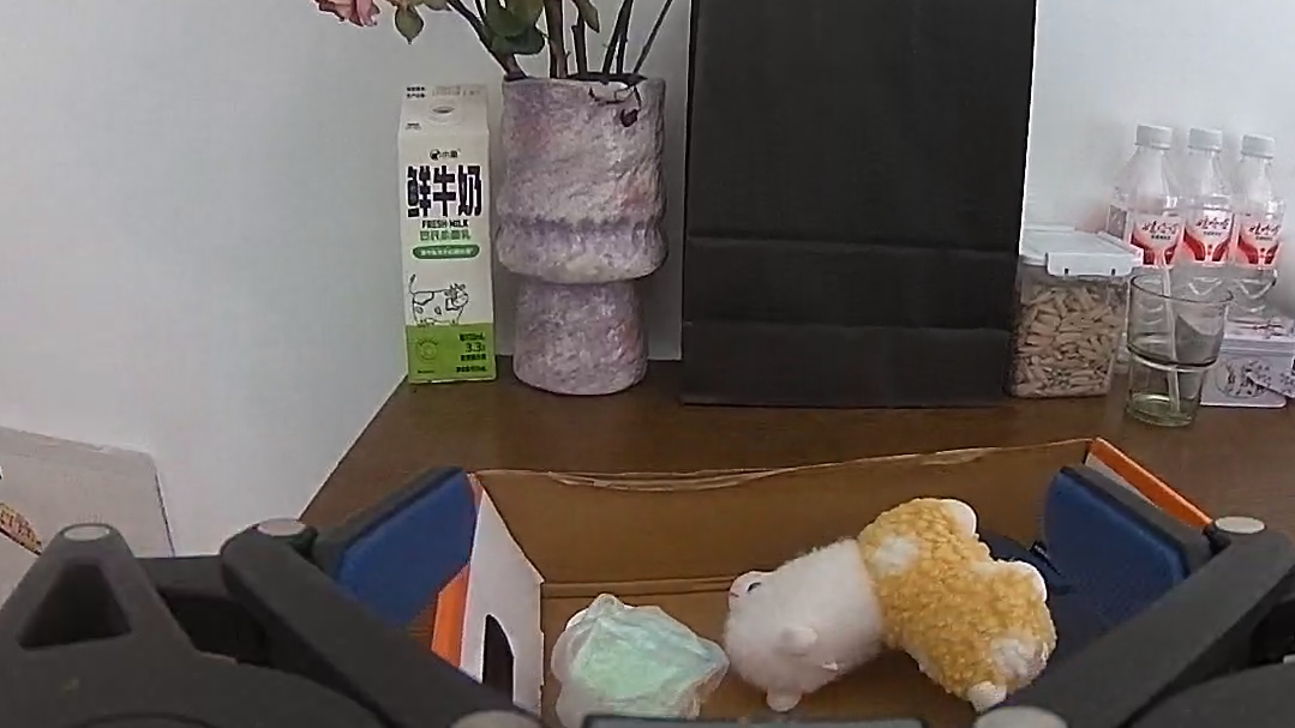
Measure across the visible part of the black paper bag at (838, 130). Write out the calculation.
Real size ≈ 25.2 cm
Edges: (687, 125), (1027, 137)
Size in the image = sqrt((1027 - 687)^2 + (137 - 125)^2) = 340 px
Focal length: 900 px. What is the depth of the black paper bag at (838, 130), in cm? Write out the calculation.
Distance from the camera = focal length * real size / size in the image = 900 * 25.2 / 340 = 66.7 cm
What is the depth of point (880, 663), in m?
0.376
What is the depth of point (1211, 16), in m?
0.758
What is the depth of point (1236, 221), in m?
0.758
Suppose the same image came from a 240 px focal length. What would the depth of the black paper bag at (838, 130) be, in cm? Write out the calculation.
Distance from the camera = focal length * real size / size in the image = 240 * 25.2 / 340 = 17.8 cm
